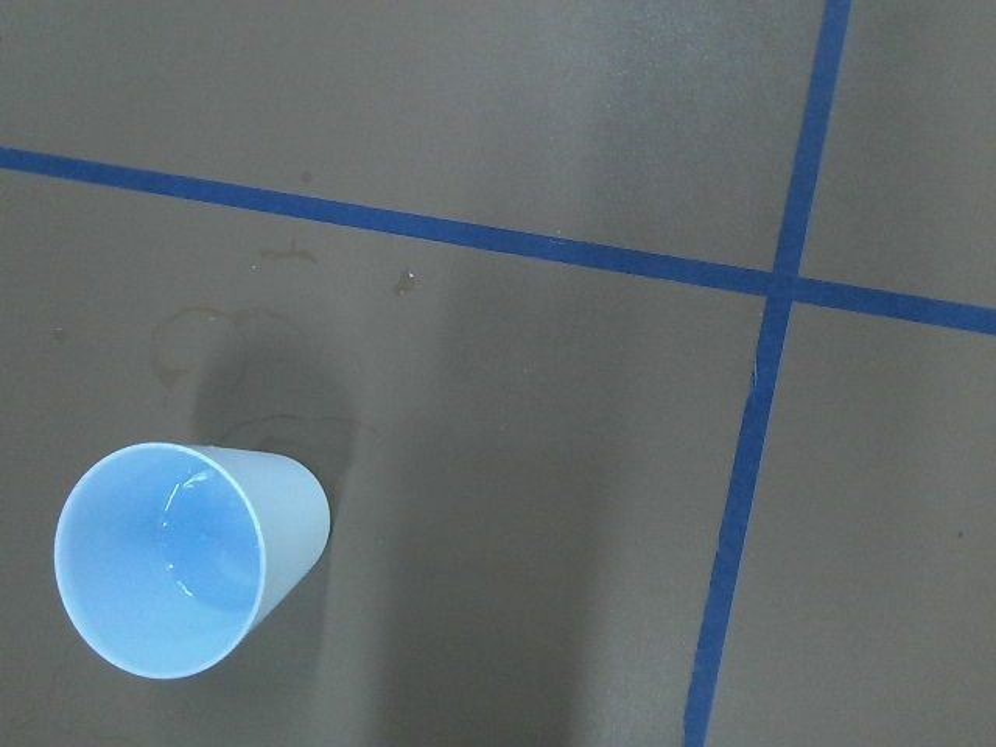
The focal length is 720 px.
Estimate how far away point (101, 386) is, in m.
0.330
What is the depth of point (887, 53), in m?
0.283
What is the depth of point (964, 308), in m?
0.277
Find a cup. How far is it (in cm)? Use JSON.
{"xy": [184, 540], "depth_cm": 29.8}
